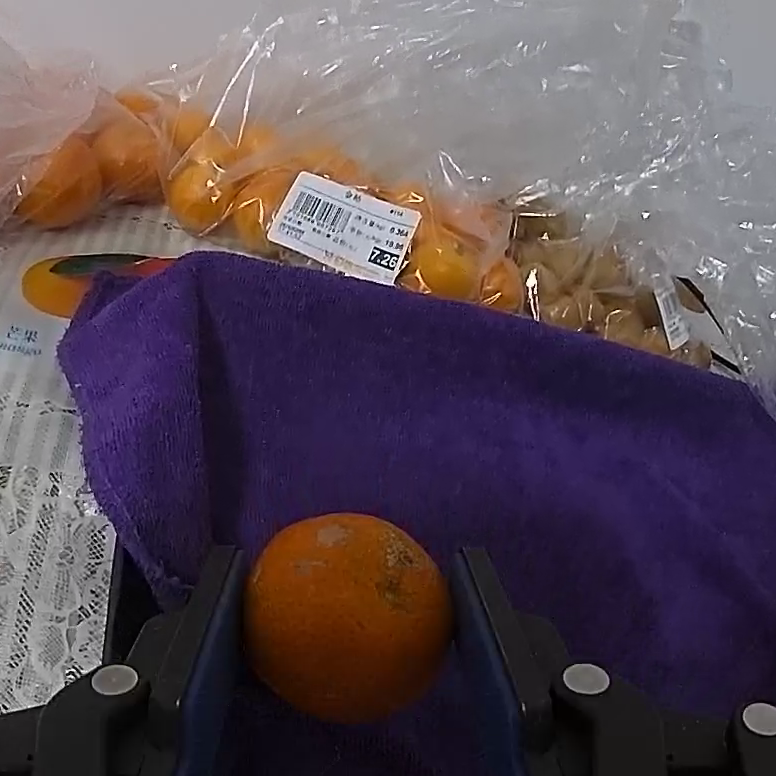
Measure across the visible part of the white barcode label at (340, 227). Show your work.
True size ≈ 5.9 cm
Endpoints: (280, 205), (408, 253)
Size in the image = √((408 − 280)² + (253 − 205)²) = 137 px
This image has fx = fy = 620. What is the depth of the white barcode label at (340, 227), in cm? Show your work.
Depth = focal length × true size / size in the image = 620 × 5.9 / 137 = 26.7 cm
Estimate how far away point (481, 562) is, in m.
0.11
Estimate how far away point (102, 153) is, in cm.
24.5
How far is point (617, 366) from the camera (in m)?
0.23
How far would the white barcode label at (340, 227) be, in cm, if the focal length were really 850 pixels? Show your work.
Depth = focal length × true size / size in the image = 850 × 5.9 / 137 = 36.6 cm
